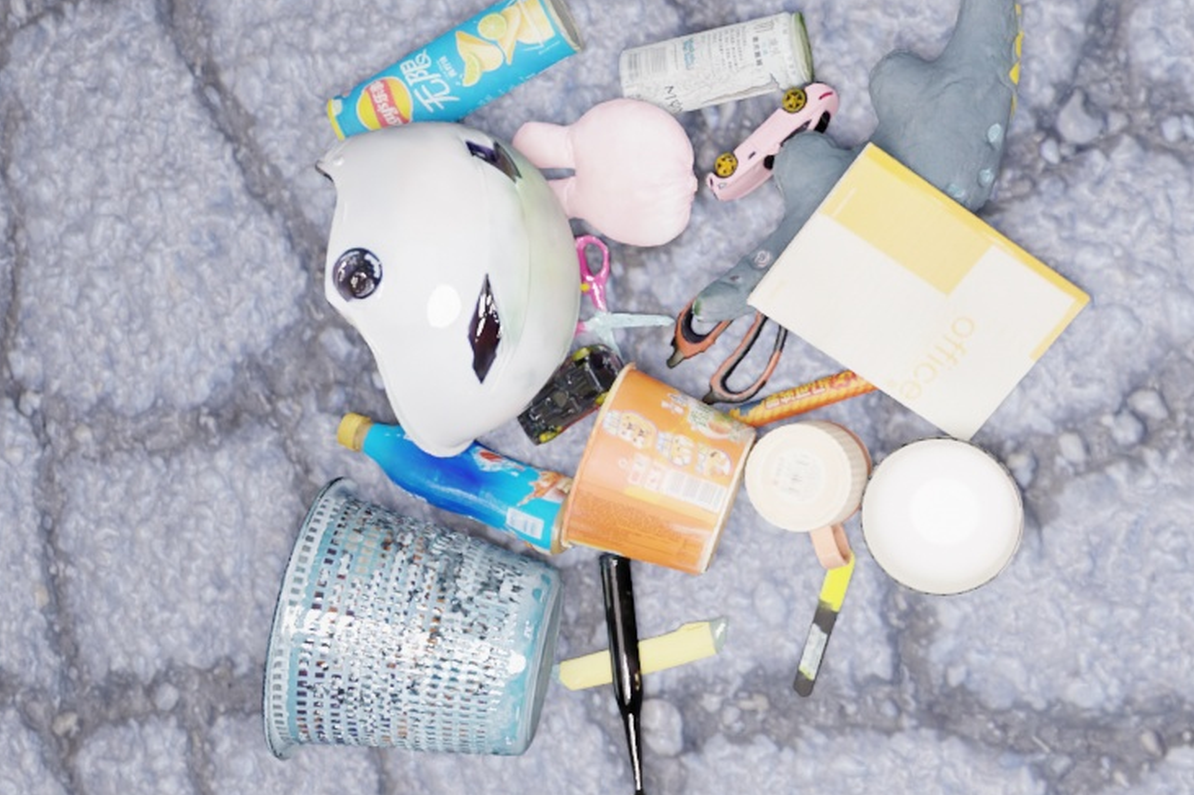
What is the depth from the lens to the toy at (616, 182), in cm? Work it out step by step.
Edge pixels: (513, 146), (692, 146)
Actual size parallel to the image plane ~ 14.3 cm
Size in pixels = 692 - 513 = 179 px
Focal length ~ 1500 px
Depth = focal length * actual size / size in pixels = 1500 * 14.3 / 179 = 119.8 cm
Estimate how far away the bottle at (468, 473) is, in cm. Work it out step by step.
Edge pixels: (339, 424), (561, 515)
Actual size parallel to the image plane ~ 19.8 cm
Size in pixels = sqrt((561 - 339)**2 + (515 - 424)**2) = 240 px
Depth = focal length * actual size / size in pixels = 1500 * 19.8 / 240 = 123.8 cm
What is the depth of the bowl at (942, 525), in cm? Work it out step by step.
Edge pixels: (860, 514), (1024, 514)
Actual size parallel to the image plane ~ 12.2 cm
Size in pixels = 1024 - 860 = 164 px
Depth = focal length * actual size / size in pixels = 1500 * 12.2 / 164 = 111.6 cm
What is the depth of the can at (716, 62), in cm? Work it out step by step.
Edge pixels: (621, 88), (810, 46)
Actual size parallel to the image plane ~ 15.3 cm
Size in pixels = sqrt((810 - 621)**2 + (88 - 46)**2) = 194 px
Depth = focal length * actual size / size in pixels = 1500 * 15.3 / 194 = 118.3 cm
